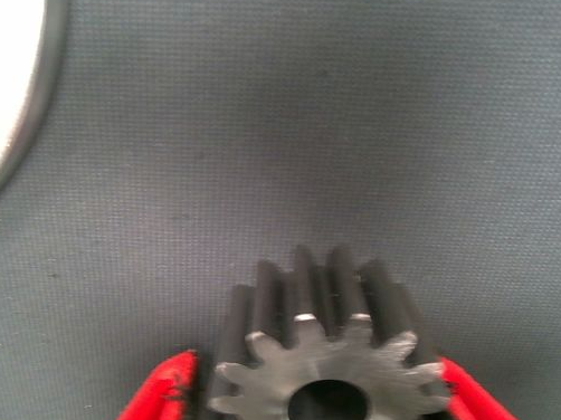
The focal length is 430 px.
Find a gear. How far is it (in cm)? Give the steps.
Position in the image: (333, 401)
Endpoints: (246, 335), (422, 415)
Size in pixels = √((422 − 246)² + (415 − 335)²) = 193 px
True size ≈ 3.5 cm
Depth = focal length × true size ÷ size in pixels = 430 × 3.5 ÷ 193 = 7.8 cm
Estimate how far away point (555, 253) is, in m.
0.086
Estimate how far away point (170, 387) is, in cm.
8.5
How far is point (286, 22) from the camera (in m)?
0.068
